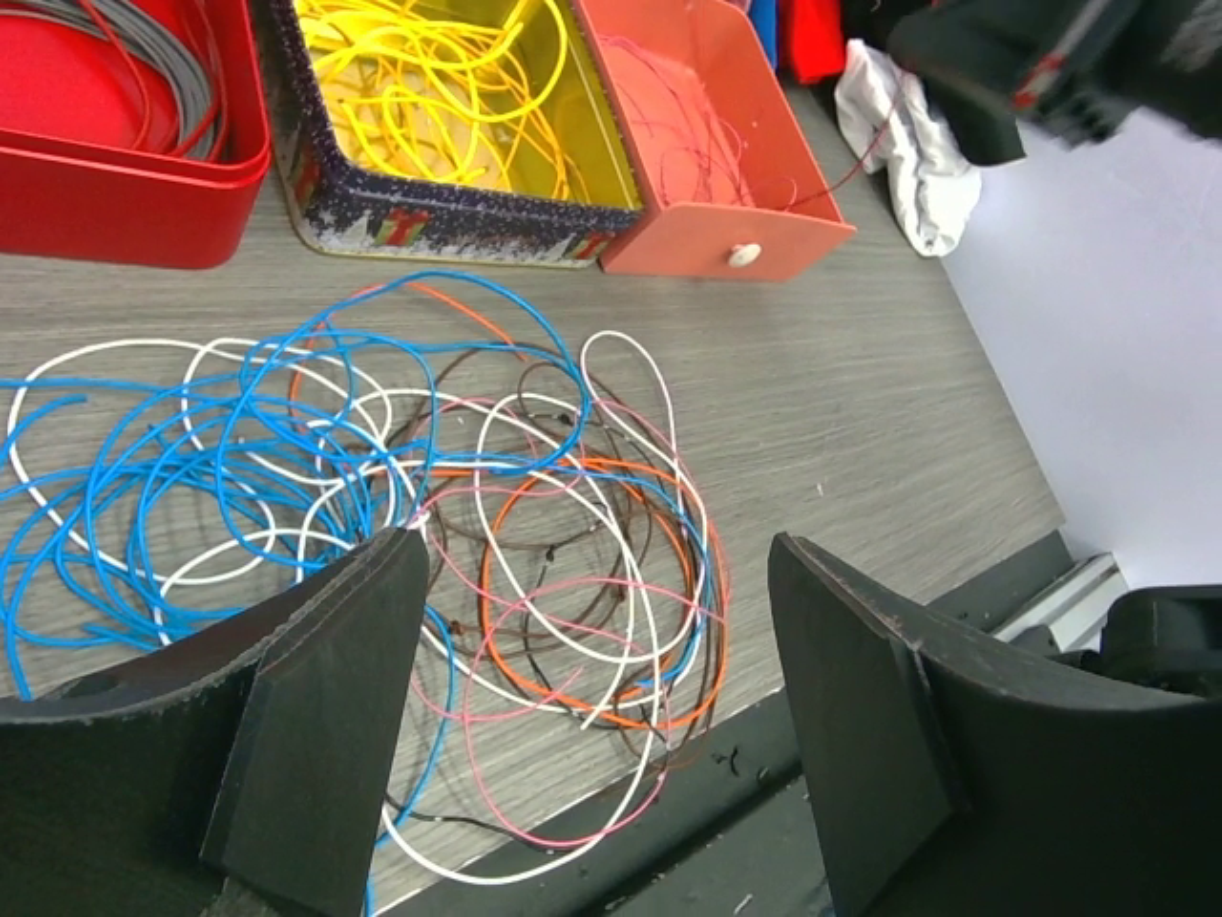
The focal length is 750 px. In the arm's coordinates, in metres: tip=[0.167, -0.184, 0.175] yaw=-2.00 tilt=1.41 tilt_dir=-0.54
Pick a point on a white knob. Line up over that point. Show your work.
White knob: pixel (745, 256)
Where the gripper would land: (335, 696)
Gap right in the picture ~ 0.195 m
Gap up in the picture ~ 0.281 m
Picture right, in the arm's axes = (cos(yaw), sin(yaw)) = (cos(-2.00), sin(-2.00)) = (-0.416, -0.909)
Picture up, in the arm's axes = (-sin(yaw), cos(yaw)) = (0.909, -0.416)
Move = gap right * picture right + gap up * picture up = 0.195 * (-0.416, -0.909) + 0.281 * (0.909, -0.416) = (0.174, -0.294) m
Goal = tip + move = (0.167, -0.184) + (0.174, -0.294) = (0.341, -0.478) m
Distance to move = sqrt(0.174**2 + (-0.294)**2) = 0.342 m
Lined up before moving (within 0.02 m)? 0.342 >= 0.02, so no
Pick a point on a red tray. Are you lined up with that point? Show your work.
Red tray: pixel (83, 195)
Where the gripper would land: (335, 696)
Gap right in the picture ~ -0.120 m
Gap up in the picture ~ 0.139 m
Picture right, in the arm's axes = (cos(yaw), sin(yaw)) = (cos(-2.00), sin(-2.00)) = (-0.416, -0.909)
Picture up, in the arm's axes = (-sin(yaw), cos(yaw)) = (0.909, -0.416)
Move = gap right * picture right + gap up * picture up = -0.120 * (-0.416, -0.909) + 0.139 * (0.909, -0.416) = (0.176, 0.051) m
Goal = tip + move = (0.167, -0.184) + (0.176, 0.051) = (0.343, -0.133) m
Distance to move = sqrt(0.176**2 + 0.051**2) = 0.183 m
Lined up (within 0.02 m)? 0.183 >= 0.02, so no
